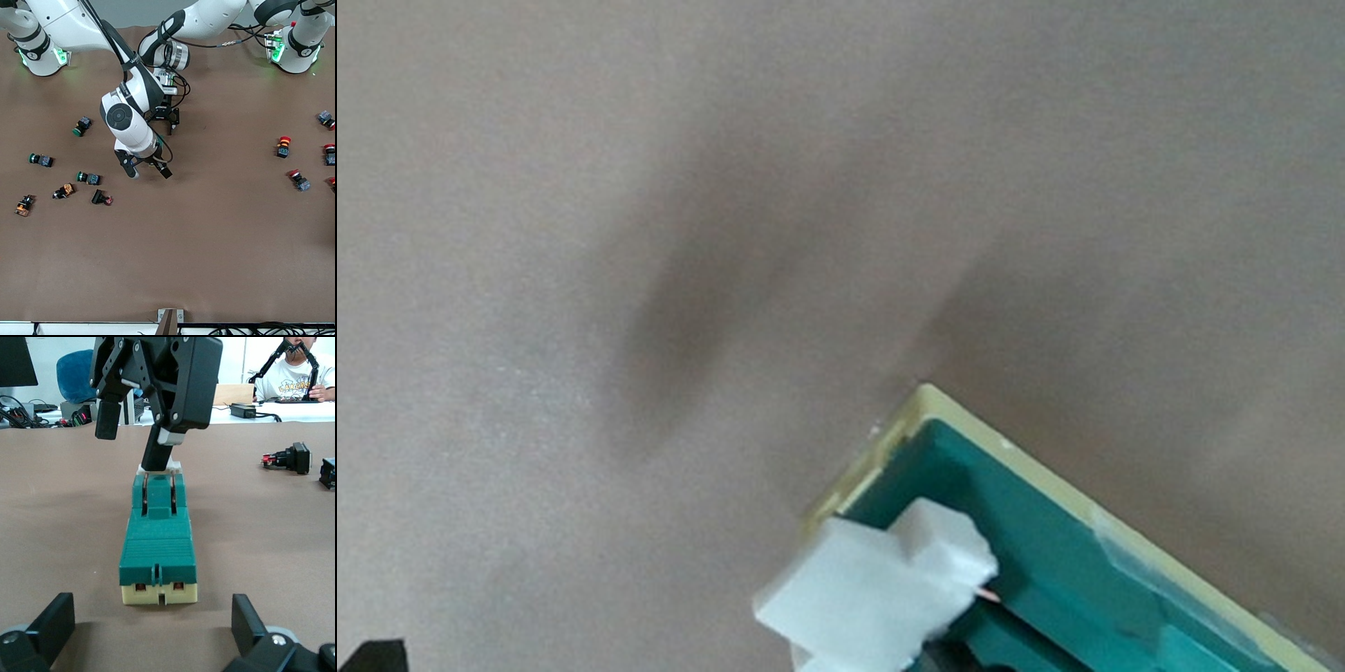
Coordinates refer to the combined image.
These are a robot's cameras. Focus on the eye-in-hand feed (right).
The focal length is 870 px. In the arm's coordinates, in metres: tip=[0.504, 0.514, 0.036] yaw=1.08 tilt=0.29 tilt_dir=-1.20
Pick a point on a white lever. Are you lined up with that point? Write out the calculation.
White lever: at (875, 603)
Going straight down, the gripper lands at: (703, 549)
Gap right in the image: about 0.039 m
Gap up in the image: about 0.021 m (as if seen from straight overhead; perspective puts the point's pixel below the landing spot)
Image right, in the arm's axes = (cos(yaw), sin(yaw)) = (cos(1.08), sin(1.08)) = (0.471, 0.882)
Image up, in the arm's axes = (-sin(yaw), cos(yaw)) = (-0.882, 0.471)
Move = gap right * image right + gap up * image up = 0.039 * (0.471, 0.882) + 0.021 * (-0.882, 0.471) = (0.000, 0.044) m
Goal = tip + move = (0.504, 0.514) + (0.000, 0.044) = (0.504, 0.558) m
Length of the move = sqrt(0.000^2 + 0.044^2) = 0.044 m
Lined up (within 0.02 m)? 0.044 >= 0.02, so no
